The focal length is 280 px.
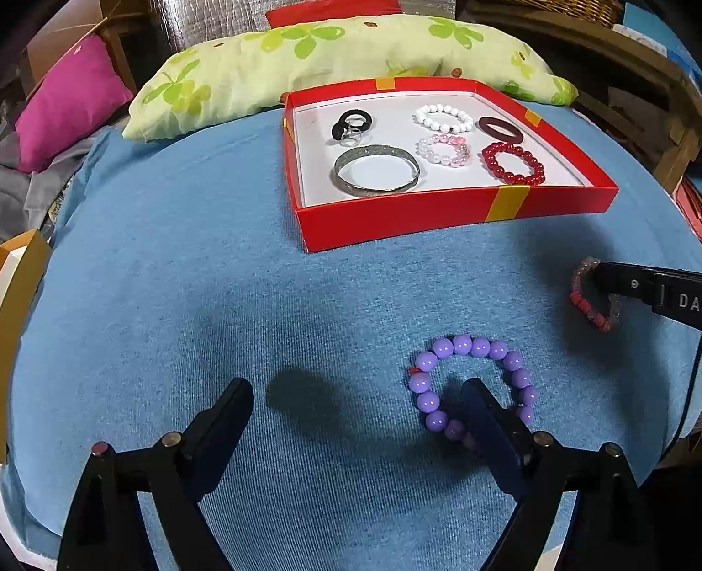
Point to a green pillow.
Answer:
(309, 50)

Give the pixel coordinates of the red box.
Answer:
[423,215]

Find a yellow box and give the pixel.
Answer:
(12, 288)

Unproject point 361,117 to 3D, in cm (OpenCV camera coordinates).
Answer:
(1.1, -18.2, 26.5)

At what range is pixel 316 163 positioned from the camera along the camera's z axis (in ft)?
0.701

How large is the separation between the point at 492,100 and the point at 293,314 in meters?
0.373

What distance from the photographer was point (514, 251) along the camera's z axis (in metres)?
0.149

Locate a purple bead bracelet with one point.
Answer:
(462, 345)

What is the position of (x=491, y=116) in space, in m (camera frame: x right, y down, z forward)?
(0.168, -0.208, 0.265)

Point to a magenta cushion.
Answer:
(67, 101)

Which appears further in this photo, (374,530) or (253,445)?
(253,445)

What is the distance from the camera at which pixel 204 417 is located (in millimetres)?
75

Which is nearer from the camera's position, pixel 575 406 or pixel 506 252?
pixel 575 406

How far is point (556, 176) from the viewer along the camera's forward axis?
194 millimetres

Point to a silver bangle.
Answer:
(377, 174)

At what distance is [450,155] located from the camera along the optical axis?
0.669 ft

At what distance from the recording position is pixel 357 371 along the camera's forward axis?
123mm

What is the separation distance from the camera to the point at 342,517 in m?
0.091

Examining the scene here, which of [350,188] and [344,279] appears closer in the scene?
[344,279]

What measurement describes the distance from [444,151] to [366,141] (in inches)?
2.70

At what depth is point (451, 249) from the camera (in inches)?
6.03

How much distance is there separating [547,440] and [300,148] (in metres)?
0.270

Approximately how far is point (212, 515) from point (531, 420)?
16.2 centimetres
